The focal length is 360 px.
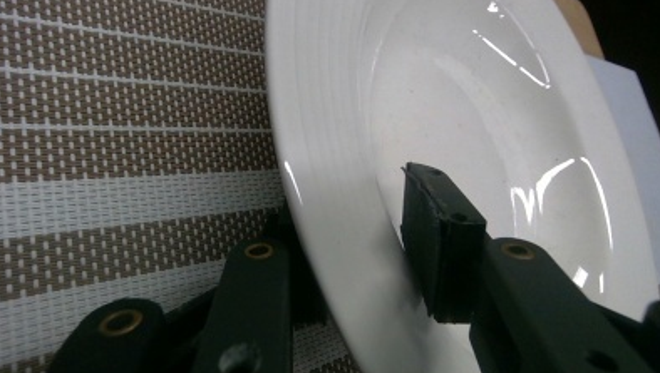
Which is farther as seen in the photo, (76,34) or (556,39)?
(556,39)

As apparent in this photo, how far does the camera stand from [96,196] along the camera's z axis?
3.14 inches

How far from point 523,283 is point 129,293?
0.078 metres

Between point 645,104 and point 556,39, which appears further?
point 645,104

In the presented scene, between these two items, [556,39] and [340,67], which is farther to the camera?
[556,39]

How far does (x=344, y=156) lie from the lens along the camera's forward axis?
8.4 cm

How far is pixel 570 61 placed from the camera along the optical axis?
0.619 feet

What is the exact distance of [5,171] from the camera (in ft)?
0.237

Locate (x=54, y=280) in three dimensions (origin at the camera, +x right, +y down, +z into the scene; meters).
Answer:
(-0.055, 0.019, 0.072)

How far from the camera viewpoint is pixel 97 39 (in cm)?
8.9

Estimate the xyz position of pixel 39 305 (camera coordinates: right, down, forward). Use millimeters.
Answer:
(-57, 23, 70)

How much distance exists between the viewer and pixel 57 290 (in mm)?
72

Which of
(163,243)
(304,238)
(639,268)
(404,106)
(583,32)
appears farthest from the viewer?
(583,32)

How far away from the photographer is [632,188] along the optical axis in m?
0.184

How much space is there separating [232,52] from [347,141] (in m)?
0.052

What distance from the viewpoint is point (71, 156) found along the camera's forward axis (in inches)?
3.12

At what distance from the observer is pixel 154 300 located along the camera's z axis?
81mm

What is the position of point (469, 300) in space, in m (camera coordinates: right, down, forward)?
(0.028, 0.023, 0.073)

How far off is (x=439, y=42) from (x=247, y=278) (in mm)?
137

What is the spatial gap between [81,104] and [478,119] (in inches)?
6.05

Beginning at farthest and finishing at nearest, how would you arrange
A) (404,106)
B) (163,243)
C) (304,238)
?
(404,106) > (163,243) > (304,238)

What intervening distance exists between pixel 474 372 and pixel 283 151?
0.065m

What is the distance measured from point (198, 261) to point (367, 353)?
0.047 metres
